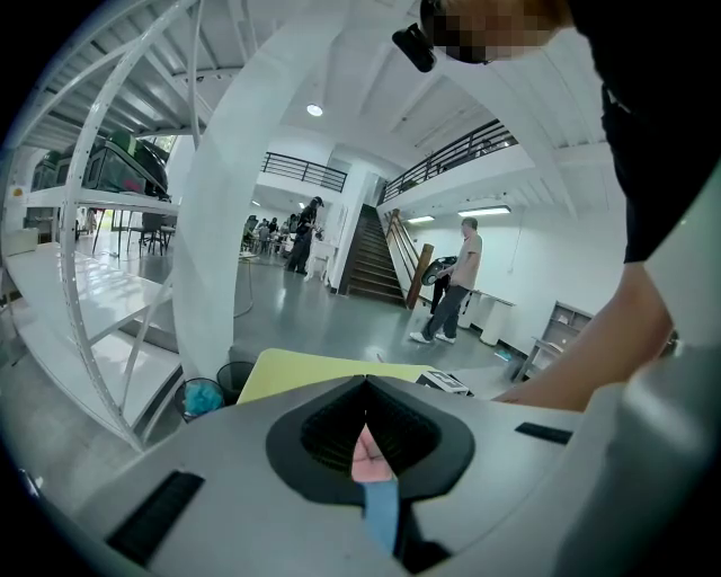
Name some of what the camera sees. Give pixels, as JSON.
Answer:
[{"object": "cloth", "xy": [366, 451]}]

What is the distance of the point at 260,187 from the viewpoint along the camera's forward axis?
434.2cm

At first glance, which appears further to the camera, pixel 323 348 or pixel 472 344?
pixel 472 344

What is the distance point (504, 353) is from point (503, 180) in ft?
8.50

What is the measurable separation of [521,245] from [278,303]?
384.3 cm

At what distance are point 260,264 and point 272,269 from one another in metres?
0.38

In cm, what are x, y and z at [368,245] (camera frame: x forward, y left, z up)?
(401.6, -12.4, 115.4)

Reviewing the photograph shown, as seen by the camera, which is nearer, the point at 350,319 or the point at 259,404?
the point at 259,404

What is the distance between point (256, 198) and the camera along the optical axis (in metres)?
4.44

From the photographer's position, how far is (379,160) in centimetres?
472.3

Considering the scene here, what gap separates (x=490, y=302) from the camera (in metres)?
2.73

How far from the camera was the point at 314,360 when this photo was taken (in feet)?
1.58

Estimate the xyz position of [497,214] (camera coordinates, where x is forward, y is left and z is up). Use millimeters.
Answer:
(2759, -2694, 1586)

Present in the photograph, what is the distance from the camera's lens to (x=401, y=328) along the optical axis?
2.07m

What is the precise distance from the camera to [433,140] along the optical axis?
3749 mm

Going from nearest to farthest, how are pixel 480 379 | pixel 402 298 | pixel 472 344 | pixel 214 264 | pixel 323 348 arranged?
pixel 214 264 < pixel 323 348 < pixel 480 379 < pixel 472 344 < pixel 402 298

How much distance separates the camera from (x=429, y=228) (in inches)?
175.53

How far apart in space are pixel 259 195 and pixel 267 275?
3794 mm
